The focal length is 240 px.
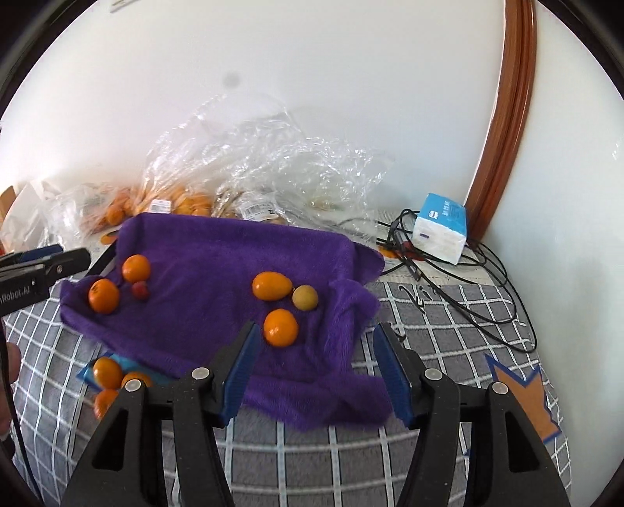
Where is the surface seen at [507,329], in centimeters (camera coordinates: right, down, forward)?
(27.8, 9.3, 26.0)

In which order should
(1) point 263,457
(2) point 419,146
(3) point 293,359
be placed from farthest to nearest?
1. (2) point 419,146
2. (3) point 293,359
3. (1) point 263,457

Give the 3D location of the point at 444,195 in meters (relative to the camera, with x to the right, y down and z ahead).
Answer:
(0.283, -0.155, 0.467)

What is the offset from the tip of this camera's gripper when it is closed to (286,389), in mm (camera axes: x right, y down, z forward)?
(-24, 54, 29)

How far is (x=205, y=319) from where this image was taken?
0.748ft

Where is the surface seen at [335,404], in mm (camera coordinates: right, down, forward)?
(14, 104, 158)

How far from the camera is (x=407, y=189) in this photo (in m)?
0.456

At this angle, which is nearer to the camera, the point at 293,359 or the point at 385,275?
the point at 293,359

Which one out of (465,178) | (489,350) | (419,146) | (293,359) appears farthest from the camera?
(465,178)

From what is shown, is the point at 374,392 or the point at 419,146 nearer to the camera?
the point at 374,392

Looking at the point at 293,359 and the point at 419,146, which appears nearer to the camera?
the point at 293,359

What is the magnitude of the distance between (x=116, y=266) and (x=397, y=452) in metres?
0.394

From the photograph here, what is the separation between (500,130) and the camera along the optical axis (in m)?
0.326

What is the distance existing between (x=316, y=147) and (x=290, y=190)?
0.079 metres

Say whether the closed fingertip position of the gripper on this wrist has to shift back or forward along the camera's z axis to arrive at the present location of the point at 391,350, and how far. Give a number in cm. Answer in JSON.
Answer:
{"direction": "back", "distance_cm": 4.3}

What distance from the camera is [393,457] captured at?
5.70 inches

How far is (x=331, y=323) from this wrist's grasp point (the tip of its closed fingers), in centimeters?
9.5

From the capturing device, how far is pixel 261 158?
14.13 inches

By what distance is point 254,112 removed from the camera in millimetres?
344

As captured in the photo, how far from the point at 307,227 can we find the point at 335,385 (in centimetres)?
22.7

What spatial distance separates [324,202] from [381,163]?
0.377ft

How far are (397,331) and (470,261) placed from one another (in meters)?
0.249

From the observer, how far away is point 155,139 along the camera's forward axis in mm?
346

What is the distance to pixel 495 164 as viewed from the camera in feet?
1.228

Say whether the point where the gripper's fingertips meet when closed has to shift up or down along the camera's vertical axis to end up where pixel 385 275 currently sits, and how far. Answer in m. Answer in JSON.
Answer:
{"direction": "up", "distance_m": 0.023}

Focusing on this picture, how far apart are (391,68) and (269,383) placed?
48.3 centimetres

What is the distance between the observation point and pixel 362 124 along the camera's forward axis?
1.222 feet
